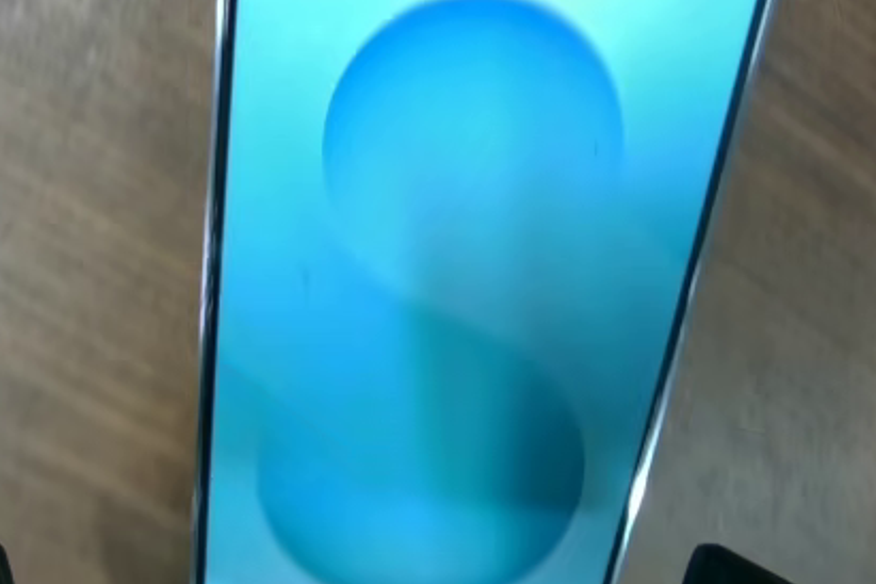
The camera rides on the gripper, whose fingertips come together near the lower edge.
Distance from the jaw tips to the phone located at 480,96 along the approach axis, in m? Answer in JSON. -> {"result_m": 0.027}
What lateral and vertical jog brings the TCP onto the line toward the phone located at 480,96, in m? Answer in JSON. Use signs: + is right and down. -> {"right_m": 0.017, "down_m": -0.060}
